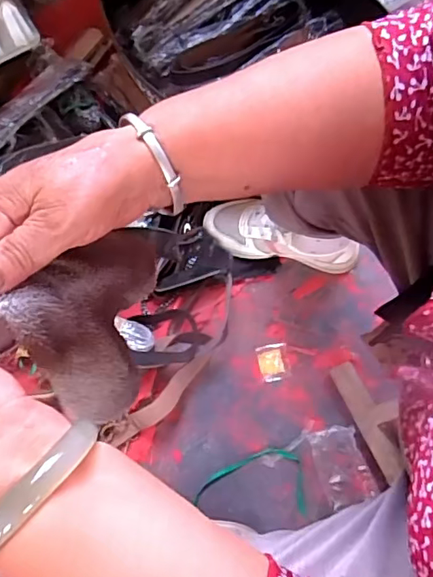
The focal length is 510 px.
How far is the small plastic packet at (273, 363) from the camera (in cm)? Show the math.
Edges: (271, 344), (271, 382)
Physical span ≈ 5.9 cm
Span in the image = 382 − 344 = 38 px
Distance = focal length × physical span / span in the image = 510 × 5.9 / 38 = 79.2 cm
